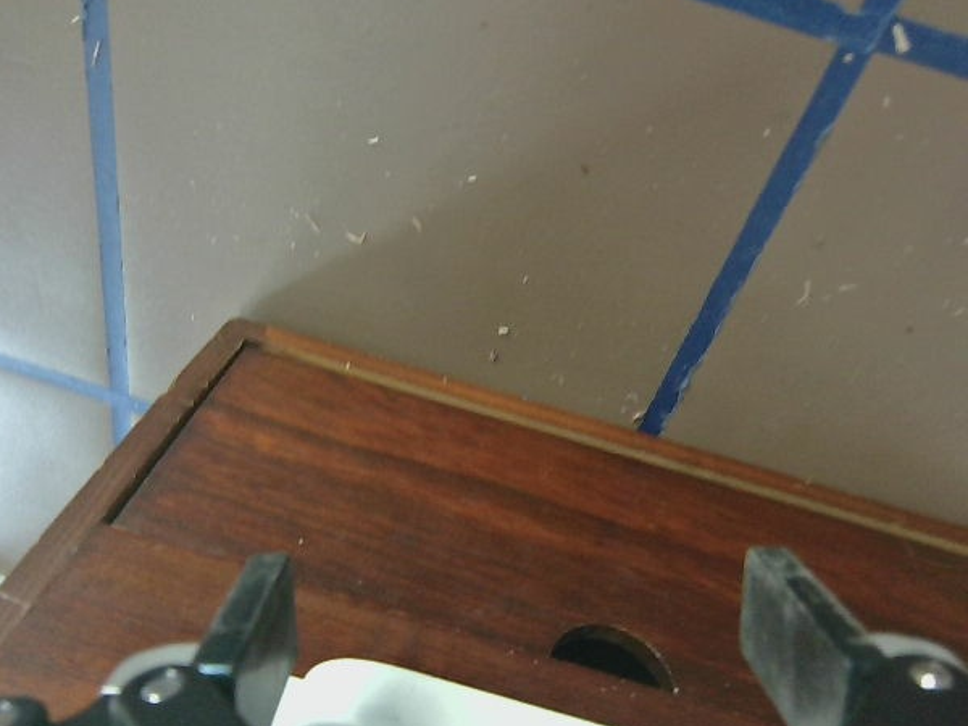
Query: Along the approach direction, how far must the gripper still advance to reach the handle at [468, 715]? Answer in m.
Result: 0.006m.
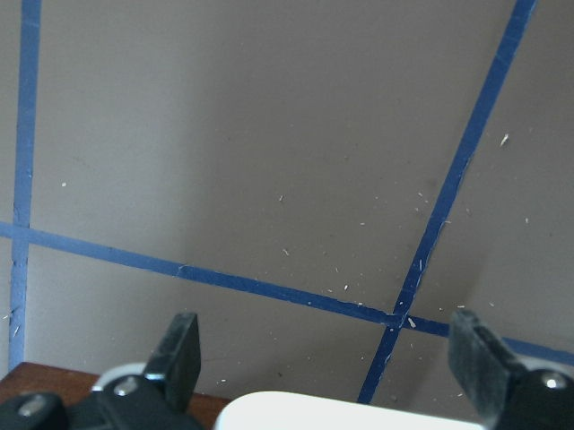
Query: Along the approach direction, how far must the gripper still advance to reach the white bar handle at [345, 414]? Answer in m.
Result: 0.015m.
